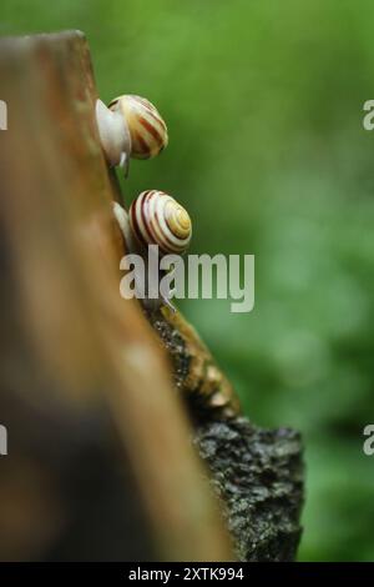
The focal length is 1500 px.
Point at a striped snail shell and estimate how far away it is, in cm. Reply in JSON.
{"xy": [141, 125], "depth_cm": 45.1}
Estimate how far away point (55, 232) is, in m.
0.41
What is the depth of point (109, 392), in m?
0.41
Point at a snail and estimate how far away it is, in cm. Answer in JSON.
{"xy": [153, 231], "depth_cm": 44.1}
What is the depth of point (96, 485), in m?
0.41
